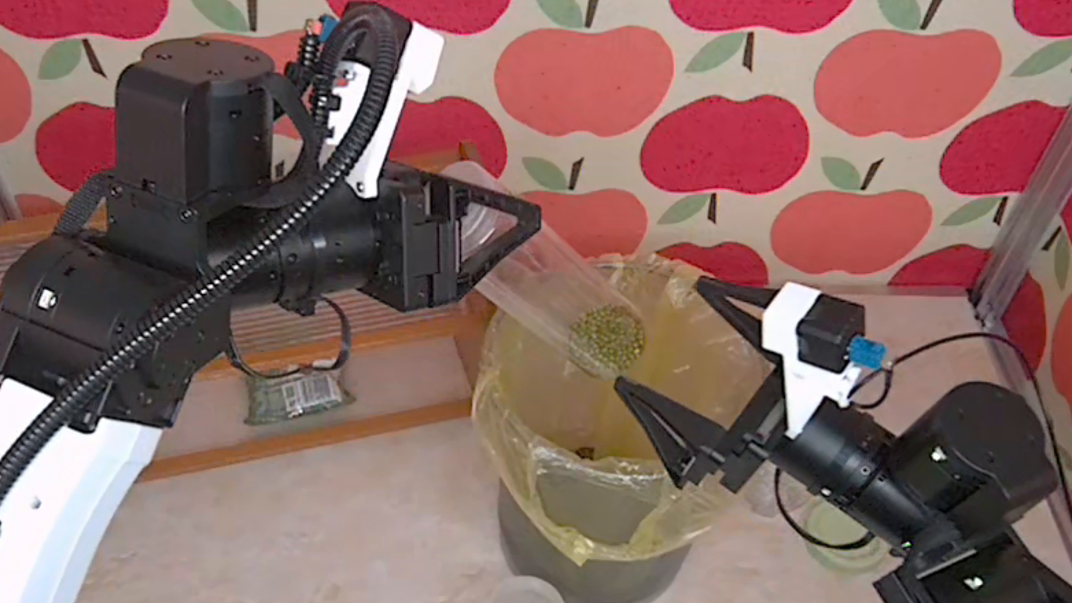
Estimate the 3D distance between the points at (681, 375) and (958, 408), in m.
0.33
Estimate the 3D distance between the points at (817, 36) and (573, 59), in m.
0.25
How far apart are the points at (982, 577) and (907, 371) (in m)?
0.12
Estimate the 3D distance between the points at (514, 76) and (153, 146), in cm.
70.2
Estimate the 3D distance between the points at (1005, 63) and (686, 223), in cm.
36.2
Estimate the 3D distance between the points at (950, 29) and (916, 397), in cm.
39.3
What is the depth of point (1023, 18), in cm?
100.0
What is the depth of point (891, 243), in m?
1.22
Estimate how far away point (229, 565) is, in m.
1.00
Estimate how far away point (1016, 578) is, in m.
0.57
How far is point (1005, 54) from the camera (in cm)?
103.2
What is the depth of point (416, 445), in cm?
107.5
